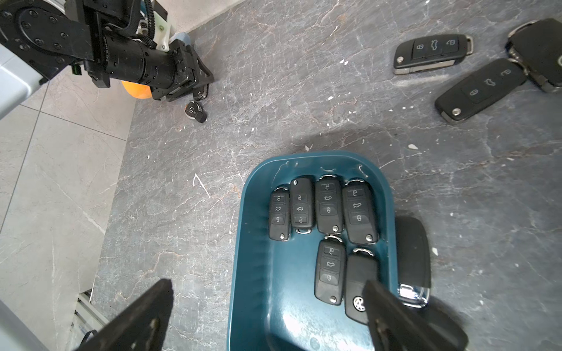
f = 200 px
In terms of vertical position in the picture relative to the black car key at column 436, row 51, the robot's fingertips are further down.
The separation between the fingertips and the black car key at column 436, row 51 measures 28.0 centimetres.
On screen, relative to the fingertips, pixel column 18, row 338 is lower.
